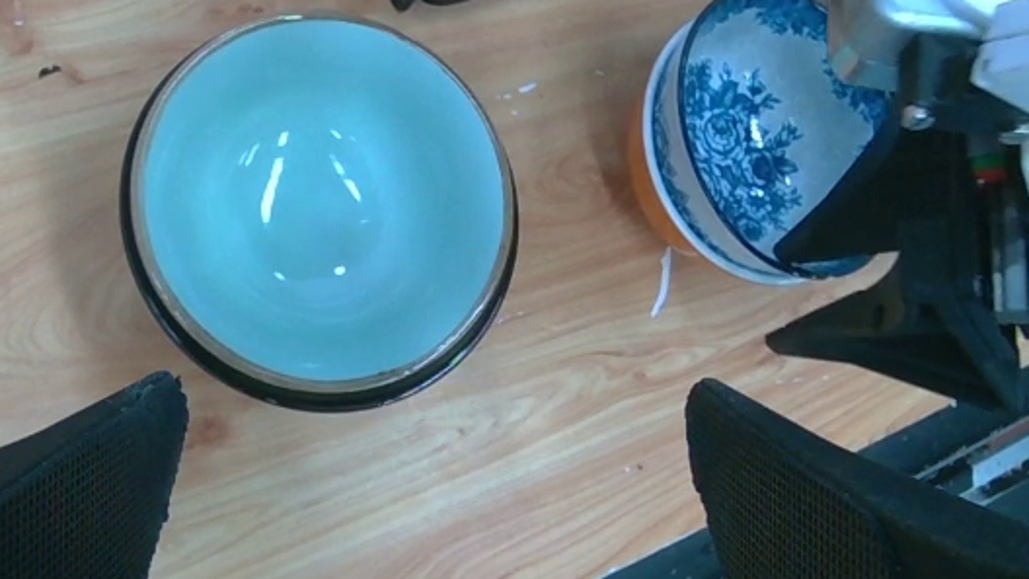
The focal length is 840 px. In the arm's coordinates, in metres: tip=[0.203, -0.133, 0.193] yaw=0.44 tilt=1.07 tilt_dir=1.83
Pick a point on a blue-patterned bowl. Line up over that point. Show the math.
Blue-patterned bowl: at (780, 127)
Going straight down, the gripper lands at: (315, 403)
Error right in the image ~ 0.210 m
Error up in the image ~ 0.130 m
Image right, in the arm's axes = (cos(yaw), sin(yaw)) = (cos(0.44), sin(0.44)) = (0.905, 0.426)
Image up, in the arm's axes = (-sin(yaw), cos(yaw)) = (-0.426, 0.905)
Move = error right * image right + error up * image up = 0.210 * (0.905, 0.426) + 0.130 * (-0.426, 0.905) = (0.135, 0.207) m
New position = tip + move = (0.203, -0.133) + (0.135, 0.207) = (0.338, 0.074) m
Length of the move = sqrt(0.135**2 + 0.207**2) = 0.247 m
Lined up to begin with (within 0.02 m)? 0.247 >= 0.02, so no
